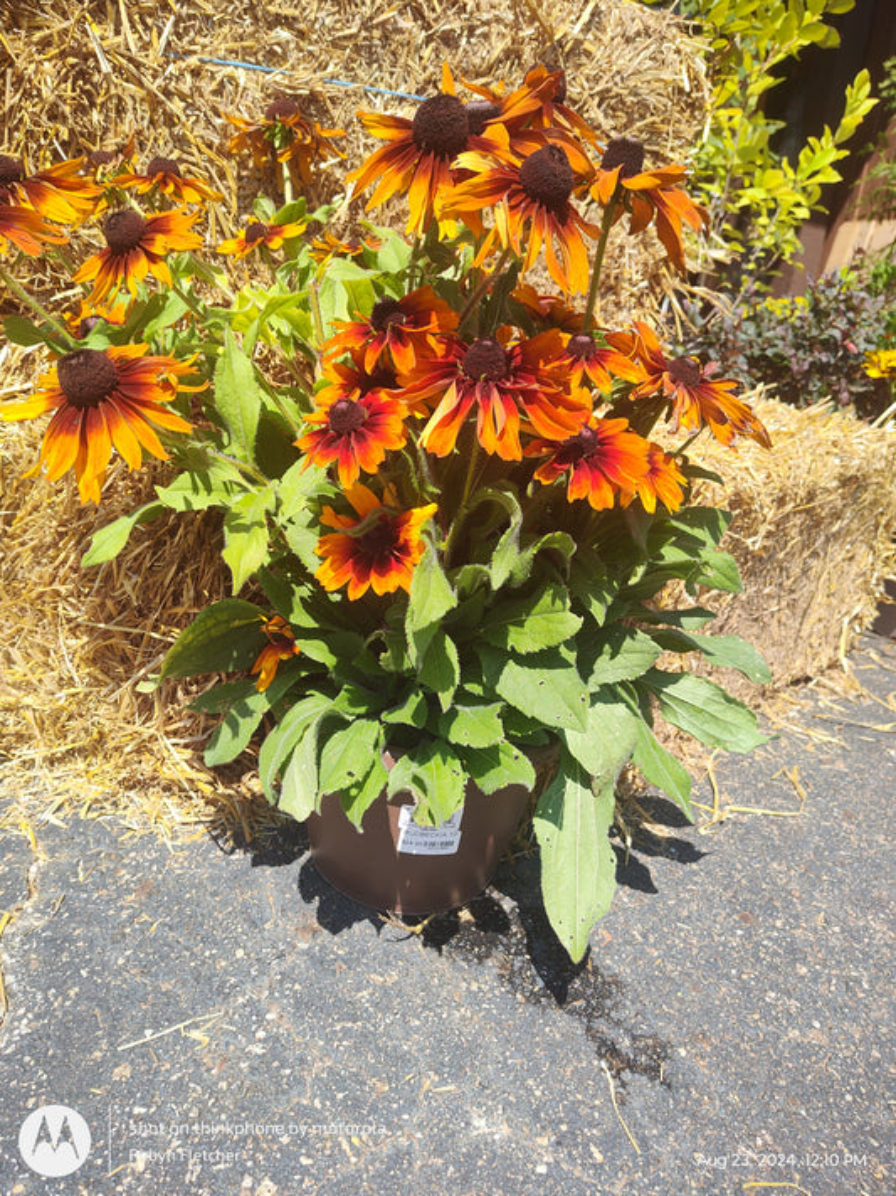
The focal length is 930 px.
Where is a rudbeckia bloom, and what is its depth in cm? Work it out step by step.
Pixel: (495, 394)
Opposite edges: (404, 397), (582, 401)
Apparent span = sqrt((582 - 404)^2 + (401 - 397)^2) = 178 px
Real span: about 12.1 cm
Distance from the camera = focal length * real span / apparent span = 930 * 12.1 / 178 = 63.2 cm
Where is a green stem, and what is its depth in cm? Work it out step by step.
Pixel: (599, 261)
Opposite edges: (584, 330), (614, 195)
Apparent span = sqrt((614 - 584)^2 + (330 - 195)^2) = 138 px
Real span: about 9.9 cm
Distance from the camera = focal length * real span / apparent span = 930 * 9.9 / 138 = 66.7 cm
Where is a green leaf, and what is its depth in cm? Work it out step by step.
Pixel: (575, 853)
Opposite edges: (567, 752), (577, 961)
Apparent span = sqrt((577 - 567)^2 + (961 - 752)^2) = 209 px
Real span: about 18.8 cm
Distance from the camera = focal length * real span / apparent span = 930 * 18.8 / 209 = 83.7 cm
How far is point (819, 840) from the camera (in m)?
1.142
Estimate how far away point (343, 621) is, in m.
0.867
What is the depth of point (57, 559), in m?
1.010
